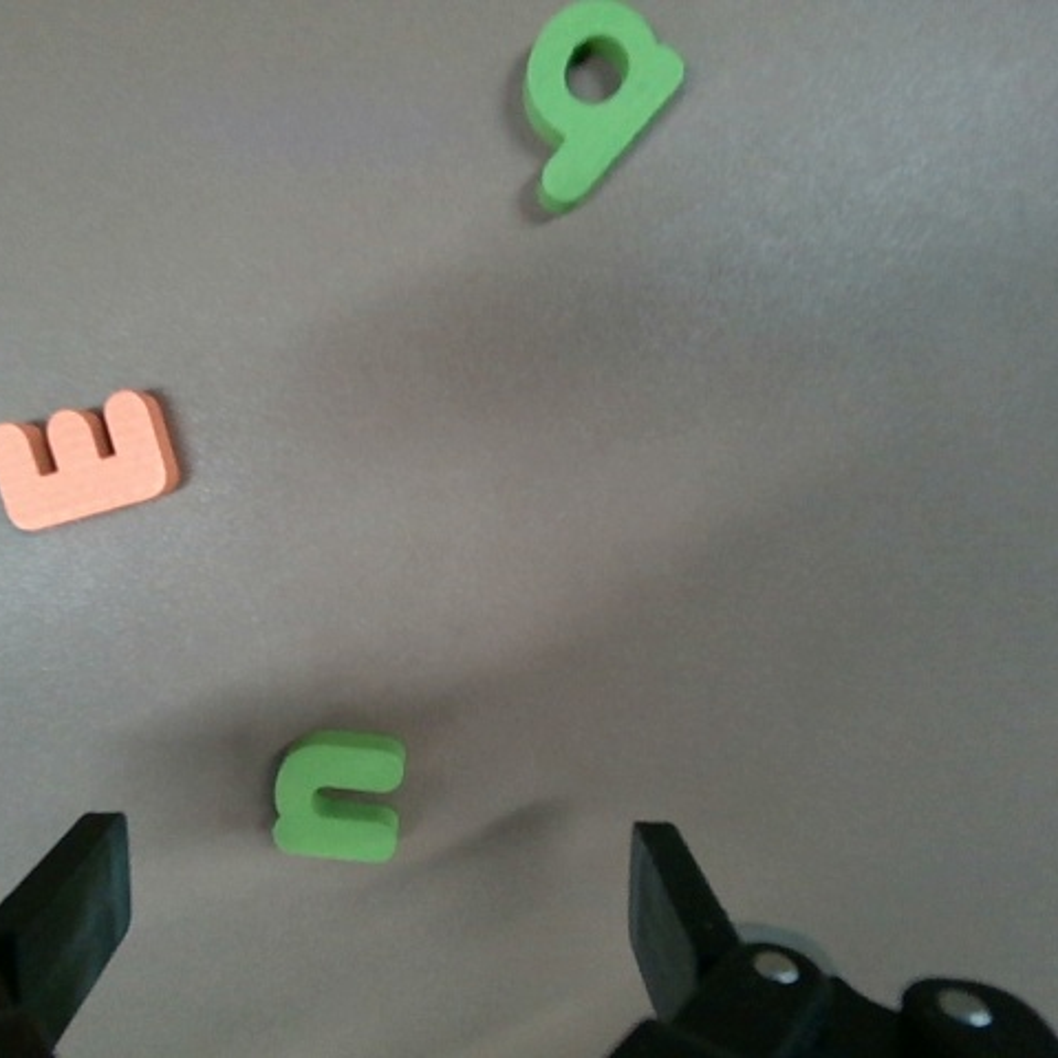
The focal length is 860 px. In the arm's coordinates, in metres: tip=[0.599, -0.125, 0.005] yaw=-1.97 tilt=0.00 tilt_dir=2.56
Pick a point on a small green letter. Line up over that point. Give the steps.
Small green letter: at (591, 133)
Going straight down, the gripper lands at: (382, 853)
Offset right in the picture ≈ 0.040 m
Offset up in the picture ≈ 0.134 m
Picture right, in the arm's axes = (cos(yaw), sin(yaw)) = (cos(-1.97), sin(-1.97)) = (-0.389, -0.921)
Picture up, in the arm's axes = (-sin(yaw), cos(yaw)) = (0.921, -0.389)
Move = offset right × picture right + offset up × picture up = 0.040 × (-0.389, -0.921) + 0.134 × (0.921, -0.389) = (0.108, -0.089) m
New position = tip + move = (0.599, -0.125) + (0.108, -0.089) = (0.707, -0.214) m
Length of the move = √(0.108² + (-0.089)²) = 0.140 m
Lined up already (within 0.02 m)? 0.140 ≥ 0.02, so no
